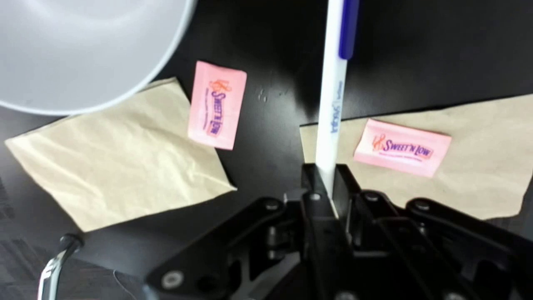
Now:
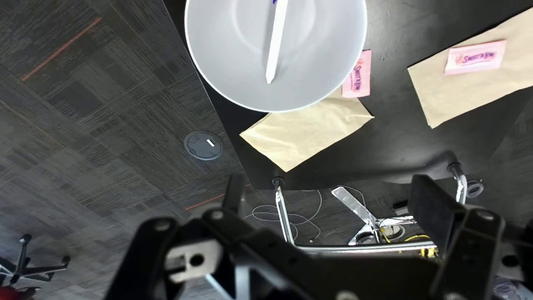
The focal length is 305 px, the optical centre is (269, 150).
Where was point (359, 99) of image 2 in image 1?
[216, 151]
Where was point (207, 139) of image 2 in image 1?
hidden
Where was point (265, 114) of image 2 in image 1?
[52, 121]
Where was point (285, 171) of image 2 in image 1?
[83, 230]
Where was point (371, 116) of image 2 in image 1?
[232, 187]
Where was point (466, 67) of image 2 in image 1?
[386, 159]
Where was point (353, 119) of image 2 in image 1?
[201, 181]
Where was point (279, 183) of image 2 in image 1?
[68, 246]
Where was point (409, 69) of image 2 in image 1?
[301, 130]
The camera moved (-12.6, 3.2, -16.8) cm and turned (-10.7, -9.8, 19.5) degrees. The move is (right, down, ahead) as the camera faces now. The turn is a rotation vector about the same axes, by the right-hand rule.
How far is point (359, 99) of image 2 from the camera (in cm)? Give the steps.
Match in image 1: (216, 151)
Lens distortion: small
Without the rotation = (216, 151) rotated by (10.7, 9.8, -19.5) degrees = (261, 104)
Disparity in x = 261 - 359 = -98 px
Pixels from centre = 261 - 269 = -8 px
Depth = (focal length × move right - pixels from centre × move ahead) / disparity = (305 × (-12.6) - (-8) × (-16.8)) / (-98) = (-3843 - 134.4) / (-98) = -3977.4 / (-98) = 40.6 cm
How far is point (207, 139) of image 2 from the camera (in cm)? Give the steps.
Match in image 1: hidden, so can't triangulate
Estimated depth ≈ 176.2 cm
